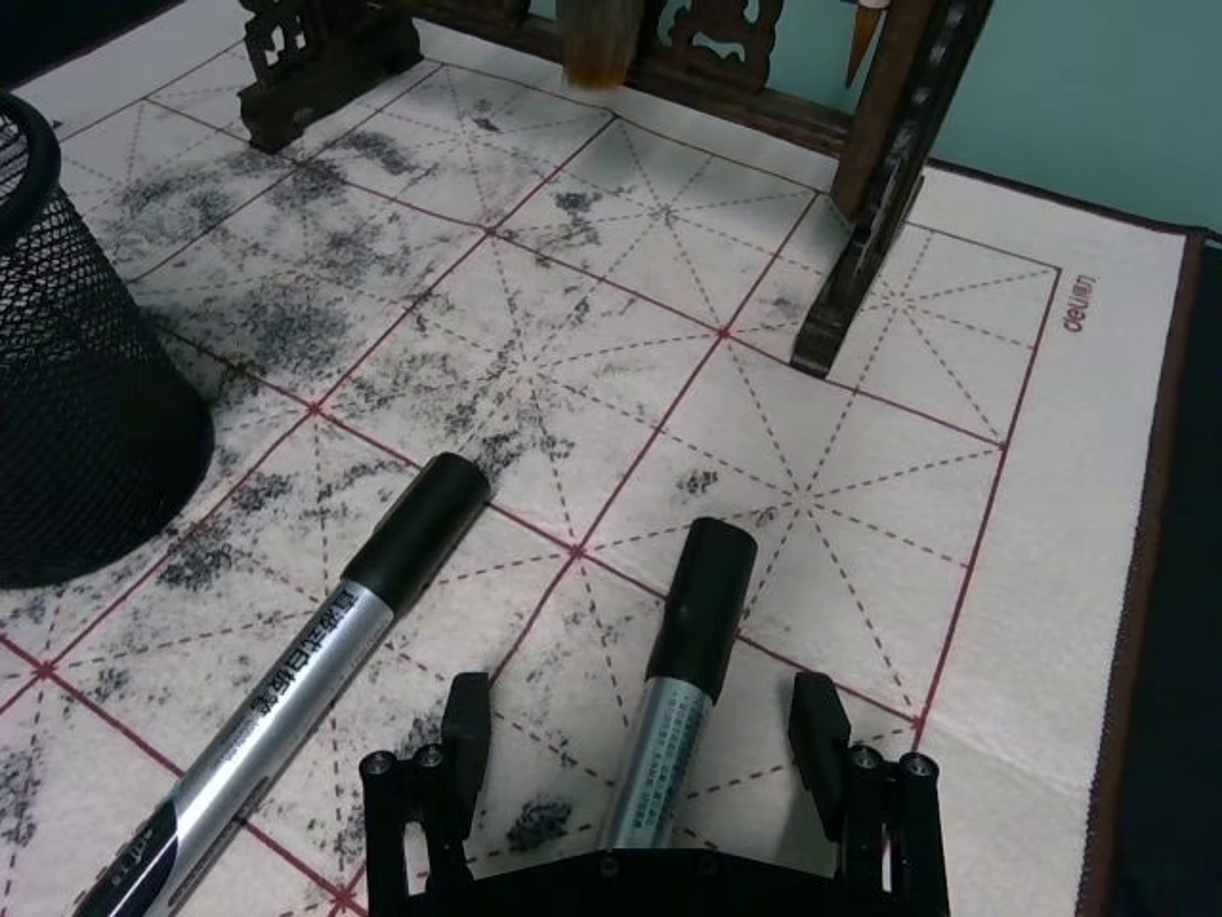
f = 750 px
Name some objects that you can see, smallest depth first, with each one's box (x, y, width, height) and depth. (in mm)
- silver black marker: [74, 453, 417, 464]; 153 mm
- silver black marker: [600, 518, 156, 332]; 175 mm
- black mesh pen holder: [0, 94, 214, 494]; 186 mm
- white calligraphy mat: [0, 17, 1184, 900]; 267 mm
- dark wooden brush rack: [239, 0, 752, 376]; 315 mm

